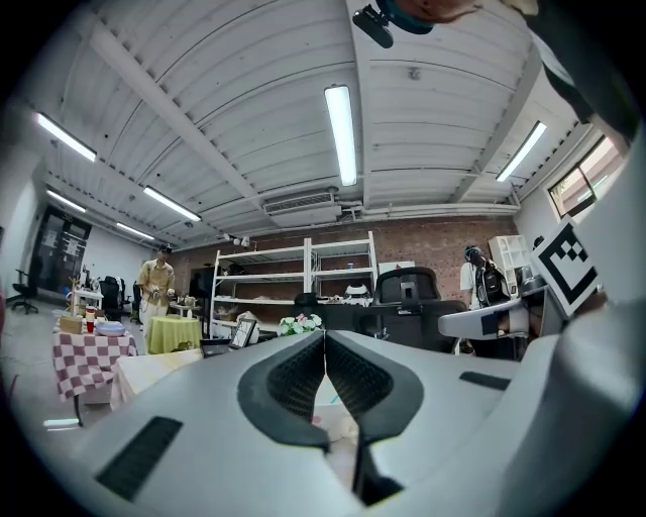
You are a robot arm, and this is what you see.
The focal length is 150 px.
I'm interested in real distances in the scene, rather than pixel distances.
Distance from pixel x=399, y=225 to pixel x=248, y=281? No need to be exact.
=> 3.2 m
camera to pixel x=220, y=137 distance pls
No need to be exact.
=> 1.4 m
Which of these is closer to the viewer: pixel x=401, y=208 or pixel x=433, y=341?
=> pixel x=433, y=341
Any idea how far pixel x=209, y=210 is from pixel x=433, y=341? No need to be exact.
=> 3.9 m
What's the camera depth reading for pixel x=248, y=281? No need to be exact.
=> 2.9 m
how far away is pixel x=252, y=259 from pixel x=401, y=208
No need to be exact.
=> 2.9 m
